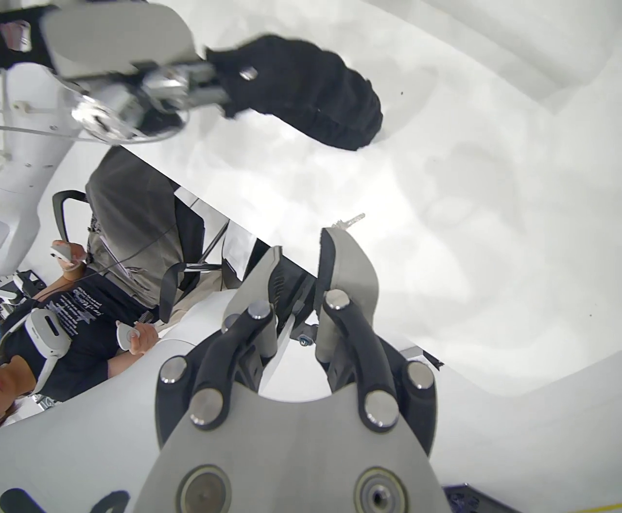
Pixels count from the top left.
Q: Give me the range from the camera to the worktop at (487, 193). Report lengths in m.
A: about 0.267 m
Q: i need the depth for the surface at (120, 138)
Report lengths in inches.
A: about 3.7 in
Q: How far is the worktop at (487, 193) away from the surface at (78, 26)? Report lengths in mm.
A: about 365 mm
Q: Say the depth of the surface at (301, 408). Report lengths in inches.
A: about 2.3 in
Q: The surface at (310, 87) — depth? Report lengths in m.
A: about 0.121 m
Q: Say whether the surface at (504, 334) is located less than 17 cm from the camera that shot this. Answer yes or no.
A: no
